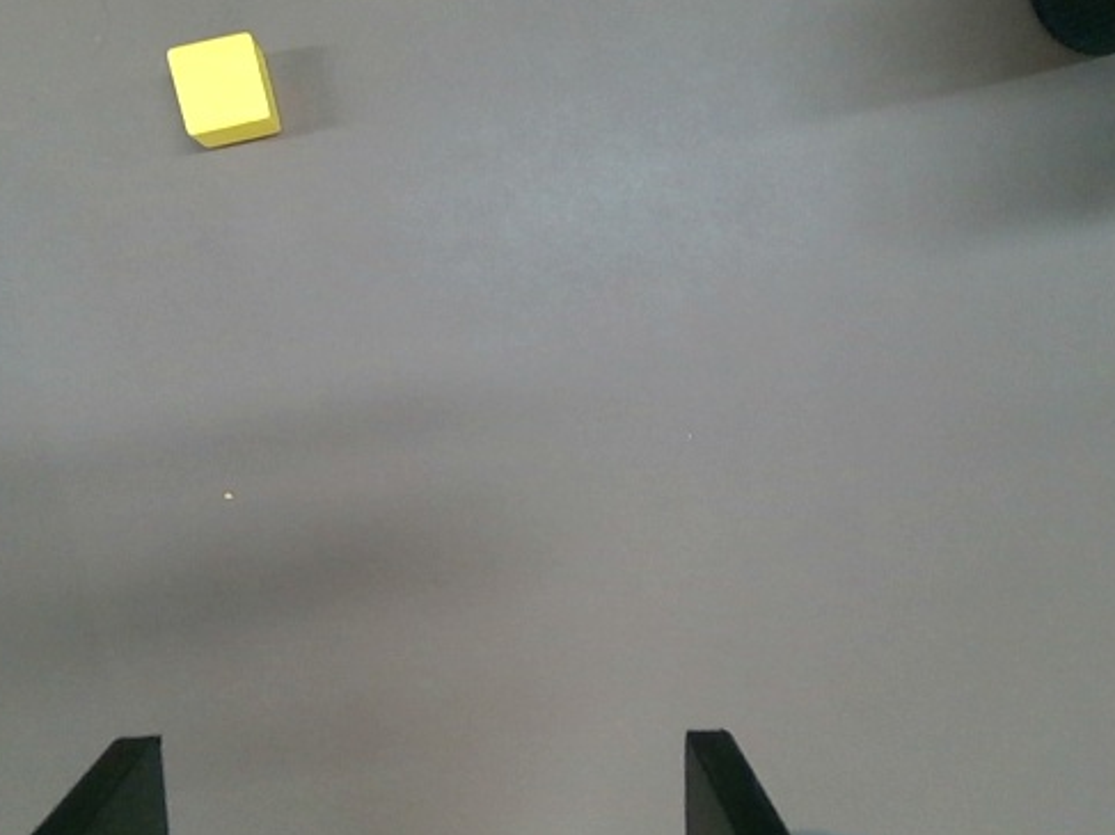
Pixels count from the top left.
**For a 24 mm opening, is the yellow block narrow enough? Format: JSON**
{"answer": false}

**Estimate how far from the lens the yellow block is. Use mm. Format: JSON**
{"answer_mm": 502}

